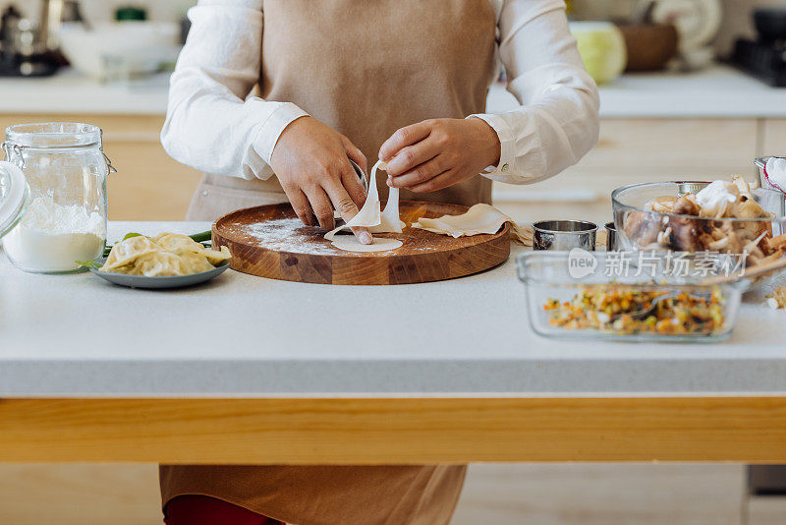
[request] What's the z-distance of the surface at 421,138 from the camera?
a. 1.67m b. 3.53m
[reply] a.
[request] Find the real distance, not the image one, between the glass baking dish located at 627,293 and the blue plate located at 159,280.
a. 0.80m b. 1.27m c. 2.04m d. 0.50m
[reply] d.
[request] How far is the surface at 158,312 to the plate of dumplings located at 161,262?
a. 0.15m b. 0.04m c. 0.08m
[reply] c.
